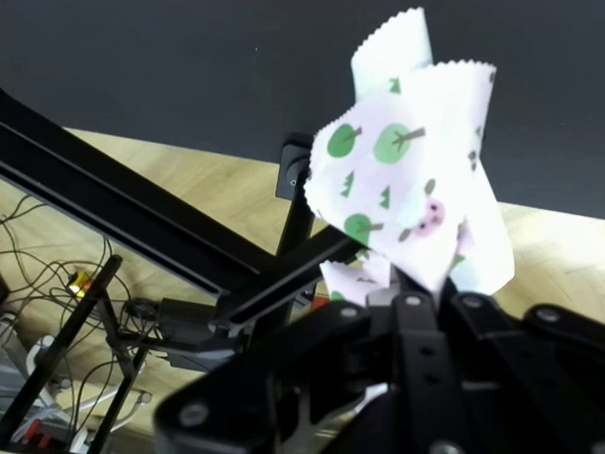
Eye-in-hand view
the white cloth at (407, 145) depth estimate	15 cm
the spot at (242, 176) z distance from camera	155 cm
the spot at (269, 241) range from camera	175 cm
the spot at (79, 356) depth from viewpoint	244 cm
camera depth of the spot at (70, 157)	35 cm
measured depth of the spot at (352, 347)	12 cm
